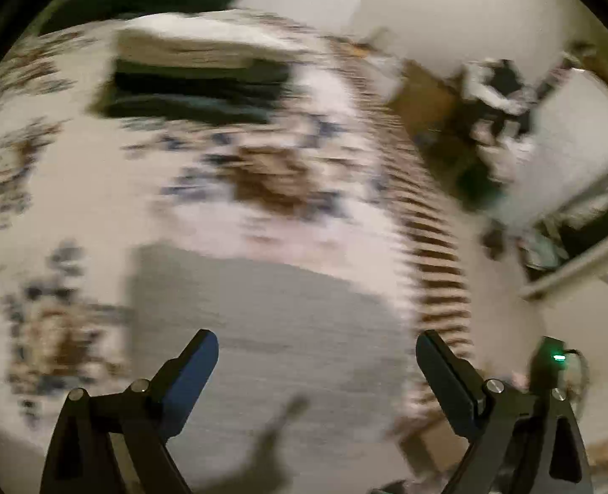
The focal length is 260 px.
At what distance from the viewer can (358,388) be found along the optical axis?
302mm

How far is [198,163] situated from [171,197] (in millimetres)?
72

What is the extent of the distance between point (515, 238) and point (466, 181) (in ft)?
2.538

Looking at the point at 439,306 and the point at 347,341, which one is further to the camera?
the point at 439,306

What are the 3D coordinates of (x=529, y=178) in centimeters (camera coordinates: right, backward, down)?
(205.0, -163.1, -66.8)

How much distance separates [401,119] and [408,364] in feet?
6.000

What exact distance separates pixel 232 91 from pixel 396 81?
154.7cm

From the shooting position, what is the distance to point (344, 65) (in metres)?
0.903

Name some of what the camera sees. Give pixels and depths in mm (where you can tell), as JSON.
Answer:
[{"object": "patterned bedspread", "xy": [82, 208]}, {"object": "grey fleece pants", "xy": [272, 330], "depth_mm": 291}]

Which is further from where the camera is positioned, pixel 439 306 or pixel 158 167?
pixel 439 306

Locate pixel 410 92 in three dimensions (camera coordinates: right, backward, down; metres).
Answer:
(0.749, -1.504, -1.121)

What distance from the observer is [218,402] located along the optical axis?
234 millimetres

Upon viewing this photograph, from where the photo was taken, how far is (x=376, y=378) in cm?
31.7

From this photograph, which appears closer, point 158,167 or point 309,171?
point 158,167

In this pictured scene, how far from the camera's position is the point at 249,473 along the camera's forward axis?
0.202 m

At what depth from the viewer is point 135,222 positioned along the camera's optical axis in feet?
0.899

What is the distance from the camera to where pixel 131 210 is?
0.911 ft

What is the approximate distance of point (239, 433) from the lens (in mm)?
225
